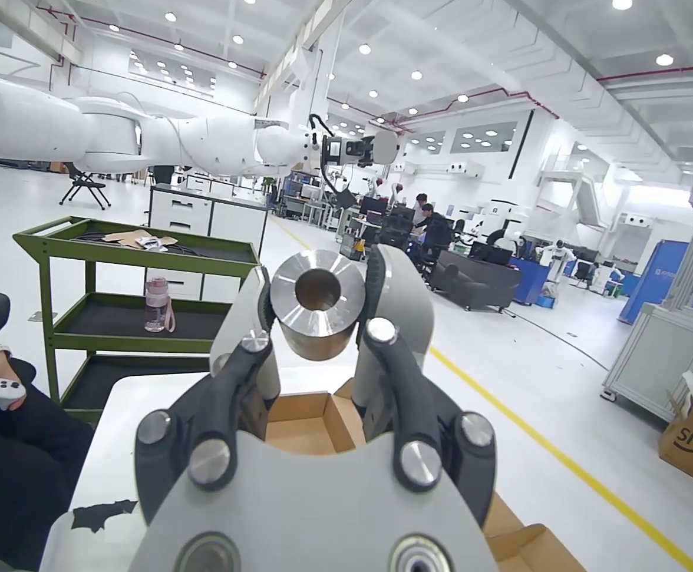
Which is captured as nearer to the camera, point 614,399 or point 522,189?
point 614,399

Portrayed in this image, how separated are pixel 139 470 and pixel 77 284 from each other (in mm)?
2745

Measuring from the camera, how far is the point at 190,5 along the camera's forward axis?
13.638 feet

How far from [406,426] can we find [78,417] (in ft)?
4.37

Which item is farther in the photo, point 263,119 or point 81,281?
point 81,281

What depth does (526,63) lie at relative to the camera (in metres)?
3.25

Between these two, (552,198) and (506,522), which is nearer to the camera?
(506,522)

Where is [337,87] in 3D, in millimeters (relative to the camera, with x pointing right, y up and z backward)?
(-209, 4521, -6057)

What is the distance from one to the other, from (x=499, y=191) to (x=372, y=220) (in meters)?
3.36

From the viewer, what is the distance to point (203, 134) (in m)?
0.49

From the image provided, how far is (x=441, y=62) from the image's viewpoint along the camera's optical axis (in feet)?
14.76

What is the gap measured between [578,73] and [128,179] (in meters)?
8.13

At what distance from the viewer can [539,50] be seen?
2.99 meters

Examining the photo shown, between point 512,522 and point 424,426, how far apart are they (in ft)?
1.94

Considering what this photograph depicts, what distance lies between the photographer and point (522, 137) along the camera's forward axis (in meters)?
5.68

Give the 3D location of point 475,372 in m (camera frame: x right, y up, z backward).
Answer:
(0.933, -0.635, -2.136)

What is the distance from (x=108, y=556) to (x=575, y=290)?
8.27m

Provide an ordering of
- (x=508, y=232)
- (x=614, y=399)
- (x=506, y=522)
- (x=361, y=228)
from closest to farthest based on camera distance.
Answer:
(x=506, y=522) < (x=614, y=399) < (x=508, y=232) < (x=361, y=228)

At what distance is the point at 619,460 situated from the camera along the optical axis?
1.57 metres

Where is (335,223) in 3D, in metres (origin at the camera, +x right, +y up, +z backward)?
(-0.288, 1.391, -6.234)

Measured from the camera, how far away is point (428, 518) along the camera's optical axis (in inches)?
2.10

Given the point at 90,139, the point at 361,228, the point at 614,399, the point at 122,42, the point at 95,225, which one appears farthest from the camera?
the point at 122,42

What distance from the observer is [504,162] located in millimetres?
5975
